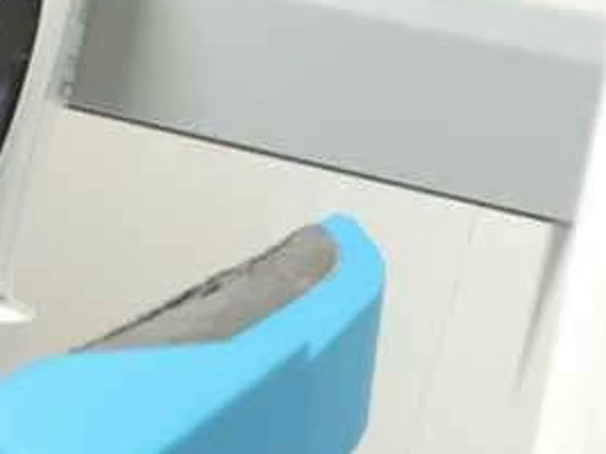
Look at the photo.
Estimate how far from the lens the surface at (194, 96) is.

243 millimeters

Is the camera more than 500 millimeters away from the surface at (477, 284)? Answer yes or no.

No

Find out if the surface at (441, 432) is farther than 600 millimeters from the camera
Answer yes or no.

No

